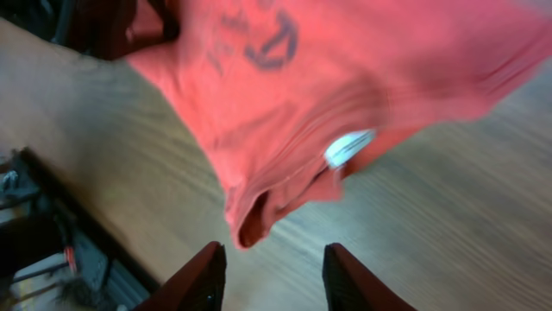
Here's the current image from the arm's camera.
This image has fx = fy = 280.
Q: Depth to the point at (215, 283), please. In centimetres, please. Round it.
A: I'd say 8 cm.
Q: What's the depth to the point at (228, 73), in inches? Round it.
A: 9 in, roughly.
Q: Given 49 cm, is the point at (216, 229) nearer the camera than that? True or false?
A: true
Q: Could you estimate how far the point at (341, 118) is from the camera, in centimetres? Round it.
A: 18 cm or so.
